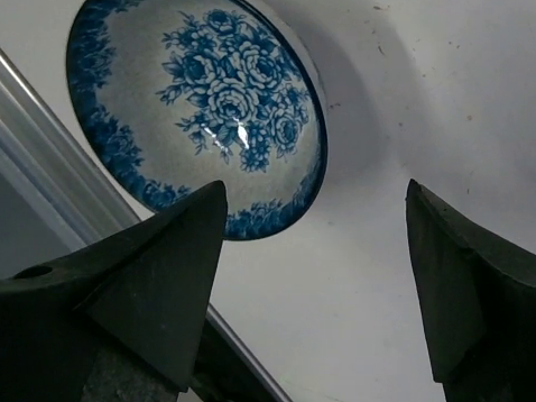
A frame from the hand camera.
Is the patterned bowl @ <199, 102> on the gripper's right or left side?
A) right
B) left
B
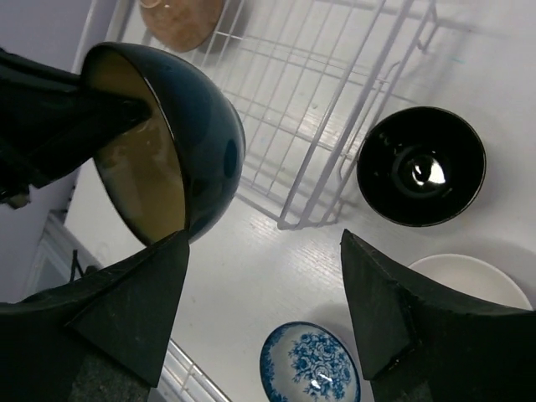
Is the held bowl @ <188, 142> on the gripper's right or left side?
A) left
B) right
A
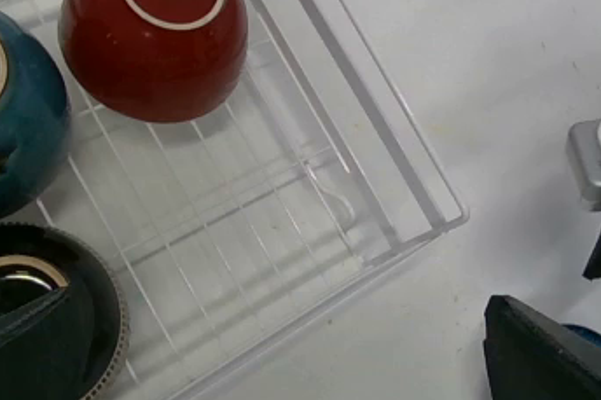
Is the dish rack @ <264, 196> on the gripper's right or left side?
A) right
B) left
B
